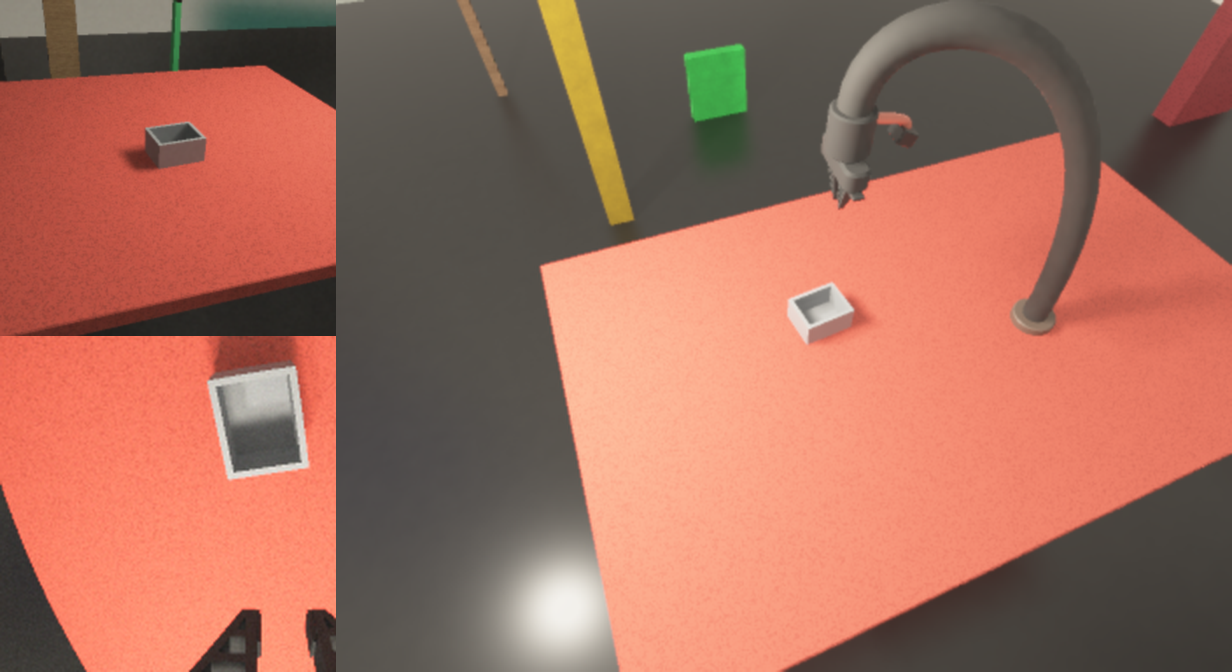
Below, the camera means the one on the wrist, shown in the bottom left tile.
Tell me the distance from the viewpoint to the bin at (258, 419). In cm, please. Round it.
39
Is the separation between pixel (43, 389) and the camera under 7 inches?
no
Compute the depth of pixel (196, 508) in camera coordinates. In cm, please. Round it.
47
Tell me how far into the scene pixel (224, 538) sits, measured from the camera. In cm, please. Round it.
48
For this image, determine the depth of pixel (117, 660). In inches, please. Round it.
26
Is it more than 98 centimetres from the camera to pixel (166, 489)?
no
